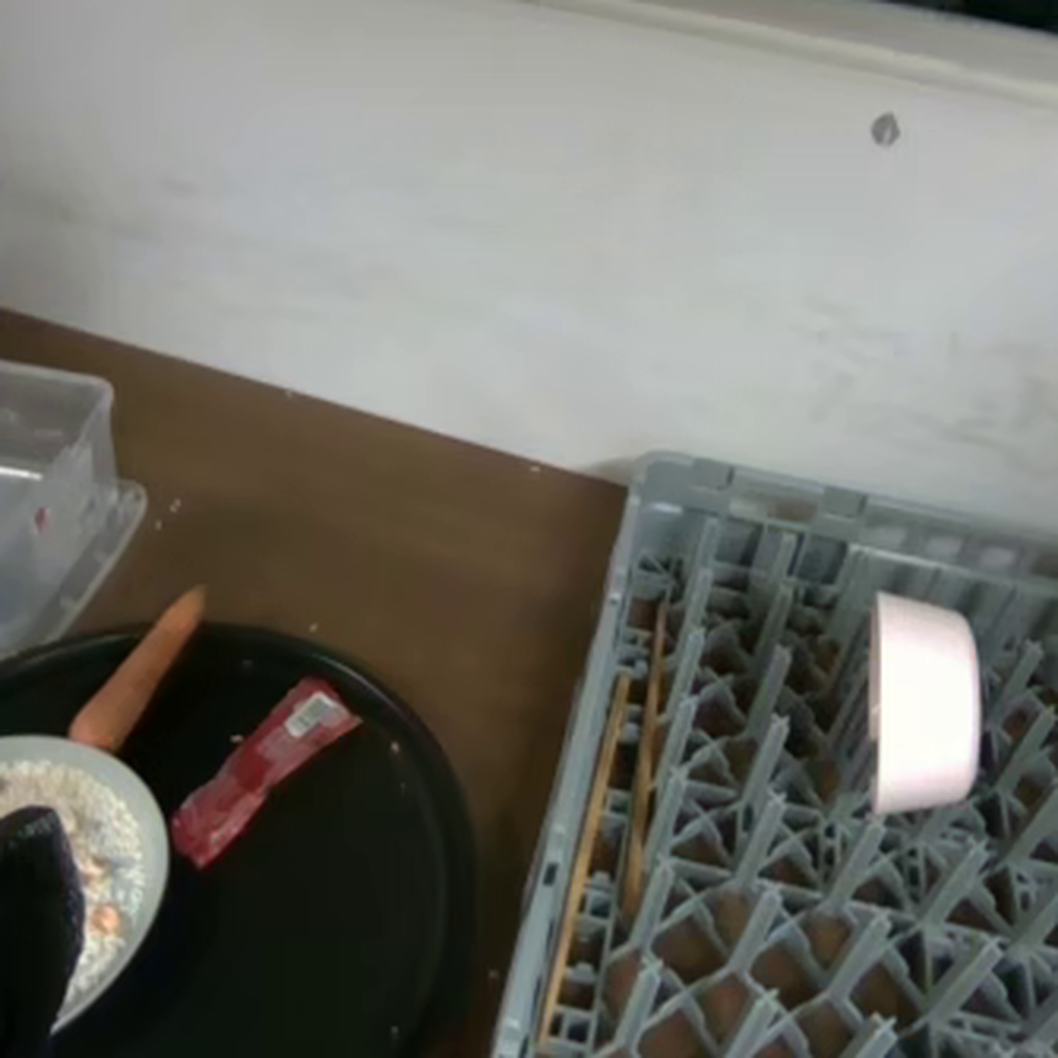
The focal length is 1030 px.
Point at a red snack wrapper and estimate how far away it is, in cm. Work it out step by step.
Position in the image: (307, 721)
Edge pixels: (174, 847), (336, 696)
Size in the image = √((336 - 174)² + (847 - 696)²) = 221 px
Real size ≈ 12.7 cm
Depth = focal length · real size / size in the image = 1030 · 12.7 / 221 = 59.2 cm
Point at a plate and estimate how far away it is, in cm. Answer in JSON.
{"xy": [7, 750], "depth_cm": 58.5}
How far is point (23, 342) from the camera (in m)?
0.938
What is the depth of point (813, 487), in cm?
73.1
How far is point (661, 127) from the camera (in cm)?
68.3
